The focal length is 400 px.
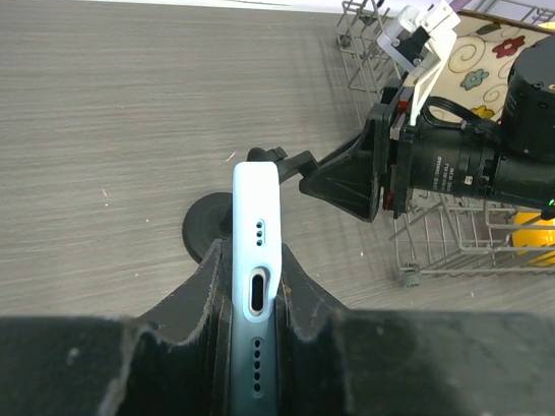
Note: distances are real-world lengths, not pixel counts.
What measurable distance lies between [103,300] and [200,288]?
0.41m

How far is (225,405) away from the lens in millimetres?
85

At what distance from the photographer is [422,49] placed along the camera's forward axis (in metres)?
0.27

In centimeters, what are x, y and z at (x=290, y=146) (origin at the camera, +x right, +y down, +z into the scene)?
(2.0, -9.7, 63.5)

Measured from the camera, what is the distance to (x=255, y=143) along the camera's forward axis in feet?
2.02

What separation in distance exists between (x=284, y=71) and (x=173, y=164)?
281mm

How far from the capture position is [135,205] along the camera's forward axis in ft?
1.69

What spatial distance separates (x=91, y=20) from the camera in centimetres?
62.9

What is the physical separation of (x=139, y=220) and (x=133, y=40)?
323mm

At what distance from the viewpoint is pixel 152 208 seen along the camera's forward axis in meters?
0.52

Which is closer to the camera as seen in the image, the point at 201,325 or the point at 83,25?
the point at 201,325

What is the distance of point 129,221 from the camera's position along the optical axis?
1.658 ft

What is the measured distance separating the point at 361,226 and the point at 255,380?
538mm

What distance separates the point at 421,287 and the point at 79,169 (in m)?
0.51

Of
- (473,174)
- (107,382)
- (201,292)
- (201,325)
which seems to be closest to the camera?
(107,382)

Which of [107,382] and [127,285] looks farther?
[127,285]

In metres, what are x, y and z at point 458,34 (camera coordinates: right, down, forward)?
(0.227, -0.217, 0.500)

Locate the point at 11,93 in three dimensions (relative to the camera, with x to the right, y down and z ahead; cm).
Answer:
(-37.1, -16.0, 53.3)

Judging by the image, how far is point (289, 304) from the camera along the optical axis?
8.7cm

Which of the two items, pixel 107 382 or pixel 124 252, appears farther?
pixel 124 252

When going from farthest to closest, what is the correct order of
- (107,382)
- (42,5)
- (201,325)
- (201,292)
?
1. (42,5)
2. (201,292)
3. (201,325)
4. (107,382)

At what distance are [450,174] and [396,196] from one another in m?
0.04

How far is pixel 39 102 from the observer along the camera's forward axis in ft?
1.77
